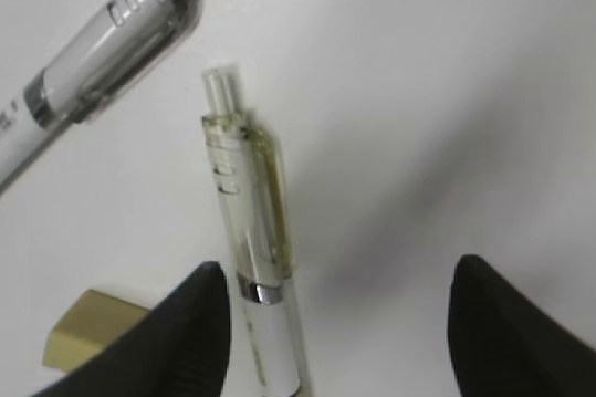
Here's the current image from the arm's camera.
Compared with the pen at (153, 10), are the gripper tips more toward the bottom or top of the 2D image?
bottom
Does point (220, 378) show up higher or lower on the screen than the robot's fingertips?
lower
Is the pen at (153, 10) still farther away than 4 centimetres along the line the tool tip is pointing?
no
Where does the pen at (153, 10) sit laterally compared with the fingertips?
left: 1.6 inches
